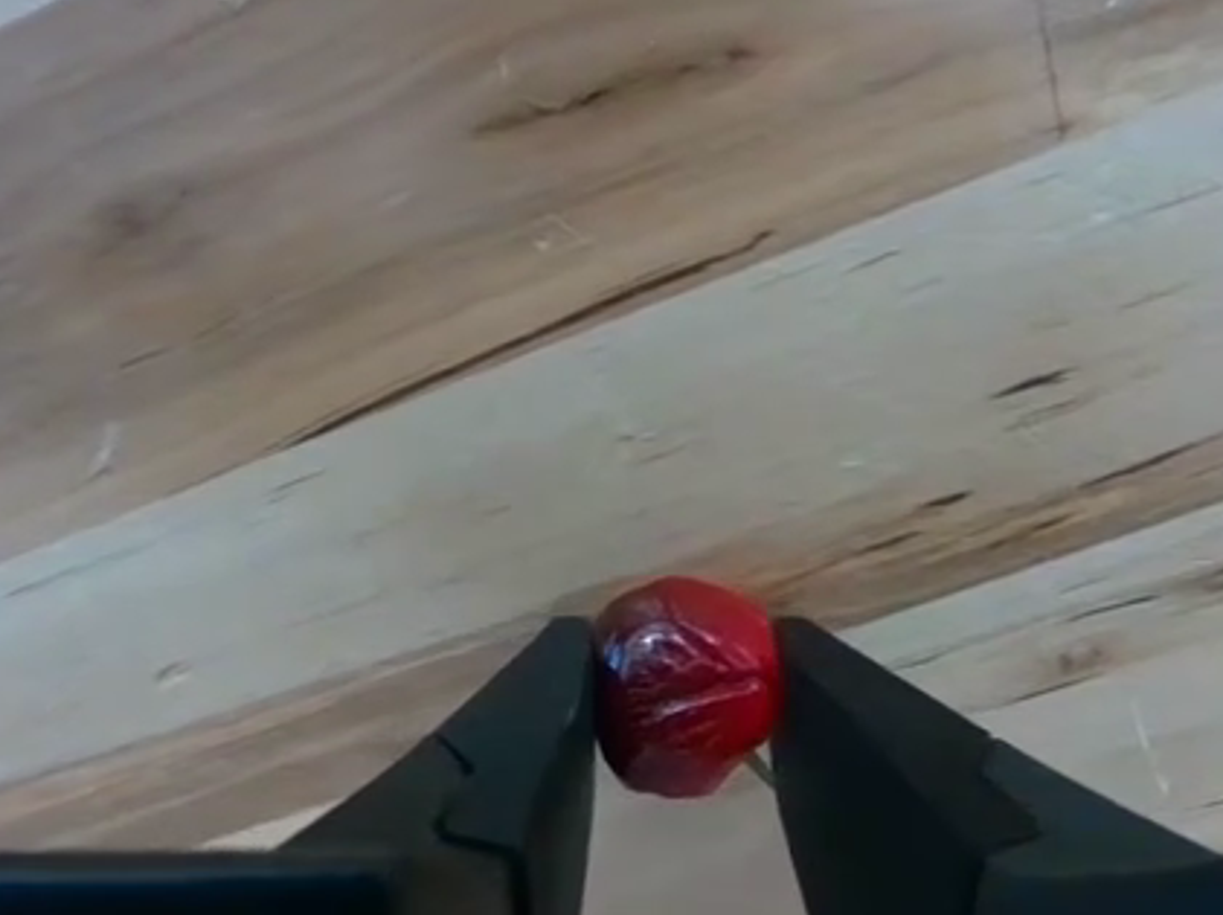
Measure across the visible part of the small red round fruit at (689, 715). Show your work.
True size ≈ 2.2 cm
Endpoints: (689, 579), (689, 797)
Apparent size = 797 − 579 = 218 px
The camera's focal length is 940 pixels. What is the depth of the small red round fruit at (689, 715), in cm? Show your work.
Distance = focal length × true size ÷ apparent size = 940 × 2.2 ÷ 218 = 9.5 cm
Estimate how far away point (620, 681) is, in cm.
9.3
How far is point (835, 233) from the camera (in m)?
0.09
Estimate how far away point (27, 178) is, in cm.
8.4
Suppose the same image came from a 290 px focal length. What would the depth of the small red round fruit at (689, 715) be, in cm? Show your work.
Distance = focal length × true size ÷ apparent size = 290 × 2.2 ÷ 218 = 2.9 cm
